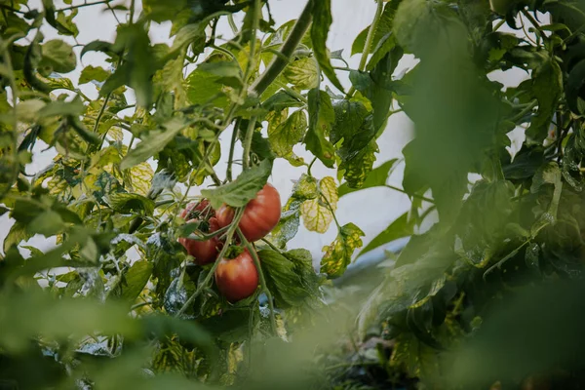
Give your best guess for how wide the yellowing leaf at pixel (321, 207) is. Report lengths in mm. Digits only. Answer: 40
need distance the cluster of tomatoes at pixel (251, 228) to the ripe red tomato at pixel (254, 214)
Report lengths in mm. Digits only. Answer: 19
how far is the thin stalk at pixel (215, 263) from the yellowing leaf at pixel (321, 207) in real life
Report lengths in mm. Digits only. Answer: 248
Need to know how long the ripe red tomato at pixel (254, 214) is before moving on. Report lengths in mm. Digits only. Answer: 74
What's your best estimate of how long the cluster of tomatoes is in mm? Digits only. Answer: 134
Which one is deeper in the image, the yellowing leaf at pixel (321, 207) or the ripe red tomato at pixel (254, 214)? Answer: yellowing leaf
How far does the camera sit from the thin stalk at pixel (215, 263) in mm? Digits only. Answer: 908
